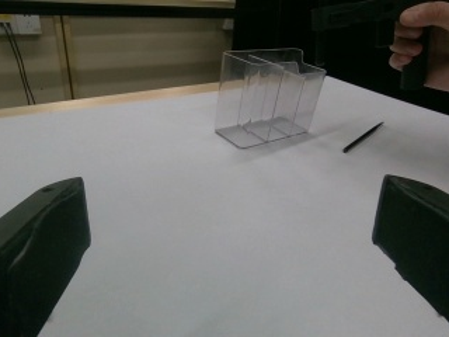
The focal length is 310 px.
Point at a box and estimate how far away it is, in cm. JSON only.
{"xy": [267, 96], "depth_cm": 34.0}
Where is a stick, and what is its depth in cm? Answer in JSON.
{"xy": [362, 138], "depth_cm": 41.7}
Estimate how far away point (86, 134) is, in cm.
36.3
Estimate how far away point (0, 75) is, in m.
1.226
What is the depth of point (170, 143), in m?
0.362
